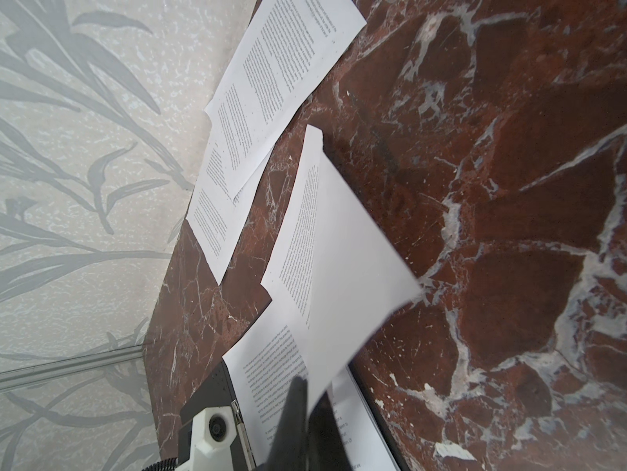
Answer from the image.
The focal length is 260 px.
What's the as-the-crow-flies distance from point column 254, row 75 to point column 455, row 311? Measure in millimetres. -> 411 mm.
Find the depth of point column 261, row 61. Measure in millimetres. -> 404 mm.
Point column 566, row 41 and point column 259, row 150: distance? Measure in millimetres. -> 324 mm.
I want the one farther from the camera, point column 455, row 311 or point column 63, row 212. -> Point column 63, row 212.
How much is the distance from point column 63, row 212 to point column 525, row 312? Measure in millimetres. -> 702 mm.
